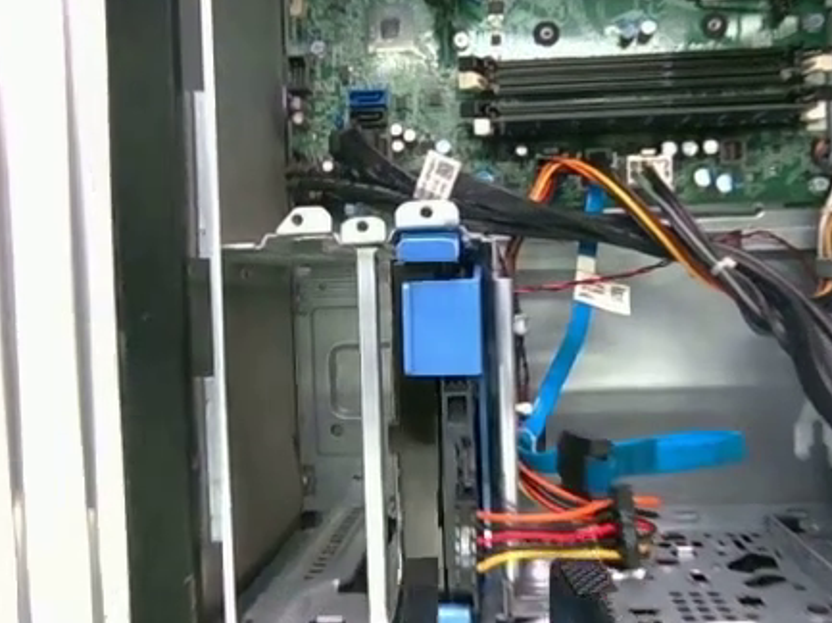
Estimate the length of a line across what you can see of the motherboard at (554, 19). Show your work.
True span ≈ 24.3 cm
Endpoints: (287, 19), (829, 19)
Span in pixels = 829 − 287 = 542 px
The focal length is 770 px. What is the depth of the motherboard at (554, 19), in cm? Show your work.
Depth = focal length × true span / span in pixels = 770 × 24.3 / 542 = 34.5 cm
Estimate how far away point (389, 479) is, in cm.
22.0
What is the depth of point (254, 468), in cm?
29.0
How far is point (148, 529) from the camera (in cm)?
20.0
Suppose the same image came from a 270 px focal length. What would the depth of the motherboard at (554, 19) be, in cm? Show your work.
Depth = focal length × true span / span in pixels = 270 × 24.3 / 542 = 12.1 cm
